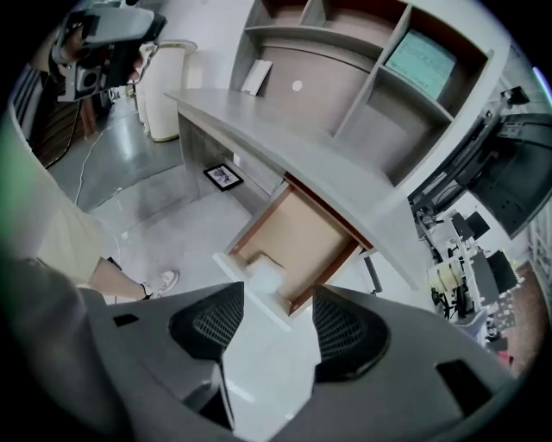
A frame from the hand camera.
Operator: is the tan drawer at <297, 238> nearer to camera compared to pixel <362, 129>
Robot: yes
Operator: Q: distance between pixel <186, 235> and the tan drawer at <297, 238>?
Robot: roughly 0.782 metres
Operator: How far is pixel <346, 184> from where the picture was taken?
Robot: roughly 0.196 metres
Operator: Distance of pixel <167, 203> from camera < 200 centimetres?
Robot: yes
